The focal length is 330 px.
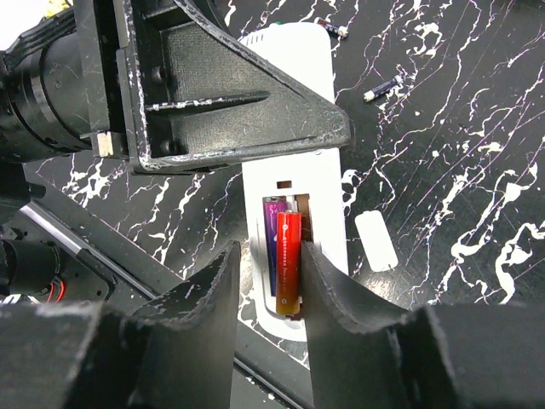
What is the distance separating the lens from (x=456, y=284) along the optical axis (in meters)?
0.32

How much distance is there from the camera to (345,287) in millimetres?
92

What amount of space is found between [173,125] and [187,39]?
0.04 meters

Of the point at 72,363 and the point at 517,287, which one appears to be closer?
the point at 72,363

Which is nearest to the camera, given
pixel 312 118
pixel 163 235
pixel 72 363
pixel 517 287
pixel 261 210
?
pixel 72 363

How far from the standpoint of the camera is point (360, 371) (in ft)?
0.19

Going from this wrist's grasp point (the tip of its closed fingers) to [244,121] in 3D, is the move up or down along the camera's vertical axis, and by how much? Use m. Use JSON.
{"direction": "up", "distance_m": 0.055}

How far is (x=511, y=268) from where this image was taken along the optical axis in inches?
12.26

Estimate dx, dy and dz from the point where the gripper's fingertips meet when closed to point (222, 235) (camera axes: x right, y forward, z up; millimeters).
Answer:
(-59, 232, -12)

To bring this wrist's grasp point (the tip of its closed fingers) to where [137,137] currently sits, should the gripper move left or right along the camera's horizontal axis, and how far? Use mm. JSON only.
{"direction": "left", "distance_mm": 53}

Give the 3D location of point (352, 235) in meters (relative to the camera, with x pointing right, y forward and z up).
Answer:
(0.081, 0.349, -0.029)

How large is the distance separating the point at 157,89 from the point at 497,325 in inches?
5.52

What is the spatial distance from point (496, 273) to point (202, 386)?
333 millimetres

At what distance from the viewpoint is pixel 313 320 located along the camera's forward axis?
0.336 ft

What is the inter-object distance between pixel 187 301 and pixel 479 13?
1.449 feet

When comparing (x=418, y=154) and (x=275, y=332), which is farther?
(x=418, y=154)

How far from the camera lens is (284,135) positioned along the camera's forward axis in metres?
0.13

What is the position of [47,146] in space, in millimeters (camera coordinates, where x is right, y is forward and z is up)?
(-123, 177, 33)

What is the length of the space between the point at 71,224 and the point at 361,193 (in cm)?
36.9

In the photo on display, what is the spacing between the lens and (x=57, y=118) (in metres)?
0.16

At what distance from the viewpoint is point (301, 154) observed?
0.465ft

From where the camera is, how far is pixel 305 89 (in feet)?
0.42

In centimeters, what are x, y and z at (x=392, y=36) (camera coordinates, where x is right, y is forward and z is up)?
(13.5, 38.0, 19.7)

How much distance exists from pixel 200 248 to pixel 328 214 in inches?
10.50

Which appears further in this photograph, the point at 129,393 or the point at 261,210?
the point at 261,210

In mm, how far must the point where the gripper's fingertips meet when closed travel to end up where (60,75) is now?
126

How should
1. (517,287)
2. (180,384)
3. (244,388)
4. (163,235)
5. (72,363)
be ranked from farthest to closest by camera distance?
(163,235), (244,388), (517,287), (180,384), (72,363)
